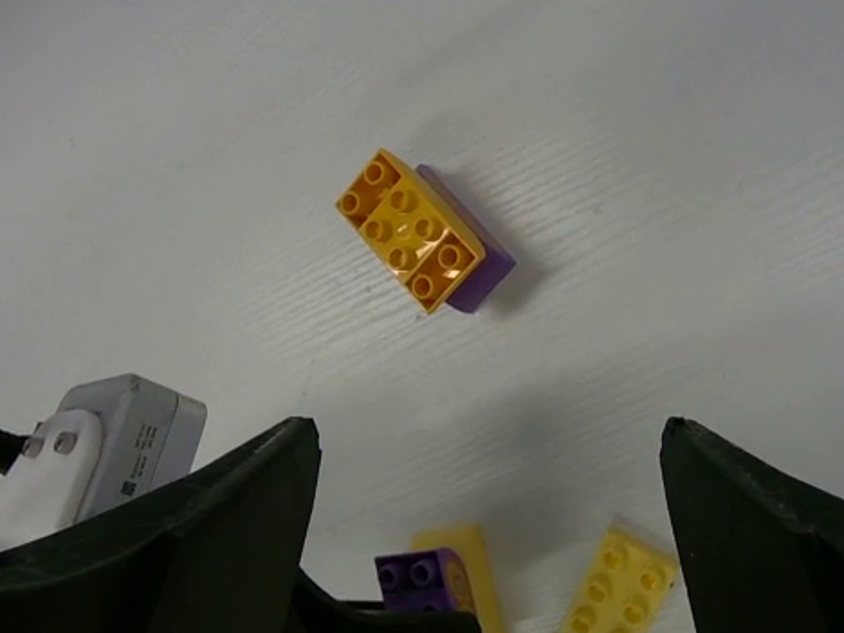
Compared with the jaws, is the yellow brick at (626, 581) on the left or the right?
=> right
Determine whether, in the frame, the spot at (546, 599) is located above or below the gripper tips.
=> below
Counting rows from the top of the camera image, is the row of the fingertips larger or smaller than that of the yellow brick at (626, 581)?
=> smaller
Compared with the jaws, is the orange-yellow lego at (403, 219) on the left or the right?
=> left
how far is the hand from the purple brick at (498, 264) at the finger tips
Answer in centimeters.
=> 15
